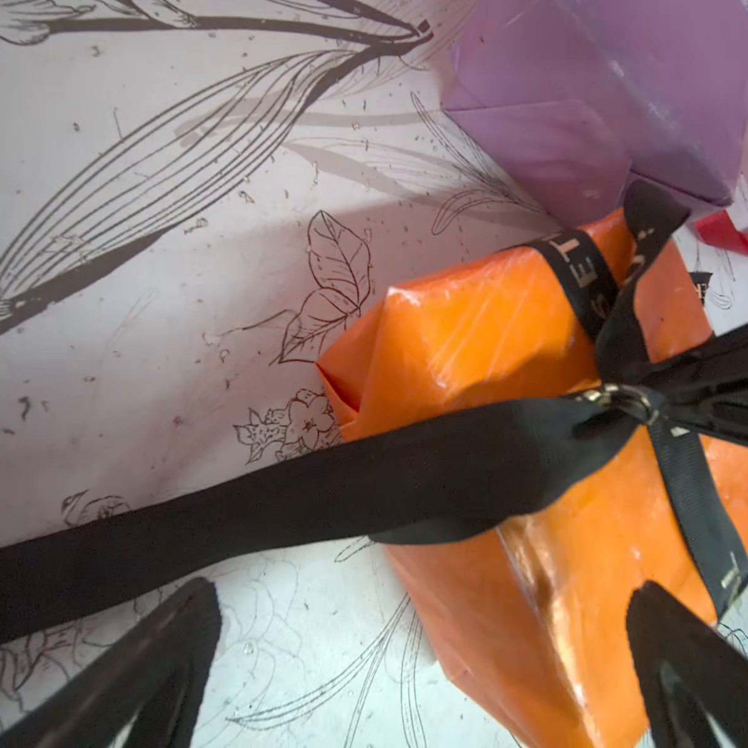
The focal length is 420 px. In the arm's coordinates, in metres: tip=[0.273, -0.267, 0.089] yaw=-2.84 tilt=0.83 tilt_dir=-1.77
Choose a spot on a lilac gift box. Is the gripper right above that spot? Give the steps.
Lilac gift box: pixel (601, 95)
Going straight down, the gripper lands at: (332, 550)
Error right in the picture ~ 0.089 m
Error up in the picture ~ 0.175 m
Picture right, in the arm's axes = (cos(yaw), sin(yaw)) = (cos(-2.84), sin(-2.84)) = (-0.955, -0.297)
Picture up, in the arm's axes = (-sin(yaw), cos(yaw)) = (0.297, -0.955)
Move = error right * picture right + error up * picture up = 0.089 * (-0.955, -0.297) + 0.175 * (0.297, -0.955) = (-0.033, -0.194) m
Goal = tip + move = (0.273, -0.267) + (-0.033, -0.194) = (0.240, -0.461) m
Distance to move = sqrt((-0.033)**2 + (-0.194)**2) = 0.197 m
Lined up (within 0.02 m)? 0.197 >= 0.02, so no
